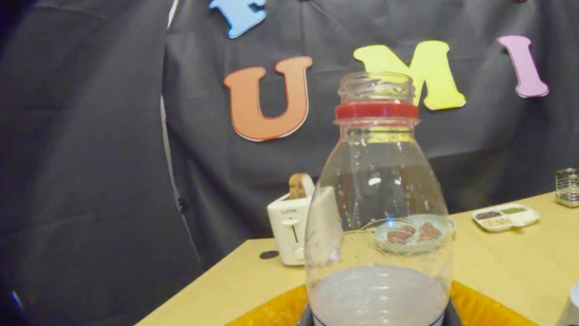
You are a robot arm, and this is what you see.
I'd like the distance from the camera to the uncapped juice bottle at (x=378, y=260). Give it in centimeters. 8.4
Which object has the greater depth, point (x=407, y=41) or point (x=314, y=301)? point (x=407, y=41)
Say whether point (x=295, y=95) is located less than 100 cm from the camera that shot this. Yes.
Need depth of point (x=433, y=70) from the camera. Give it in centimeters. 74.4
